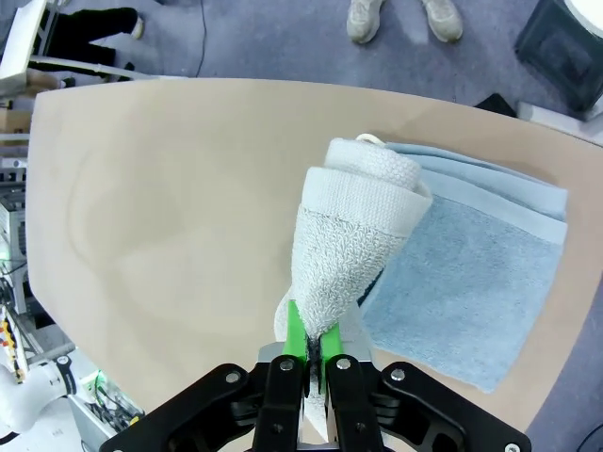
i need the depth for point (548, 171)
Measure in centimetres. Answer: Approximately 24.0 centimetres.
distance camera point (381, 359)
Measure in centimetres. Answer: Approximately 32.8 centimetres.
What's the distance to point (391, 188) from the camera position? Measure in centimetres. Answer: Approximately 11.2 centimetres.
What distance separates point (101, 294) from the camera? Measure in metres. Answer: Approximately 0.572 metres.
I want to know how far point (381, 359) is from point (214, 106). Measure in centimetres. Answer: Approximately 34.8 centimetres.
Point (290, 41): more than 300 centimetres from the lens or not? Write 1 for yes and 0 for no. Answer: 0
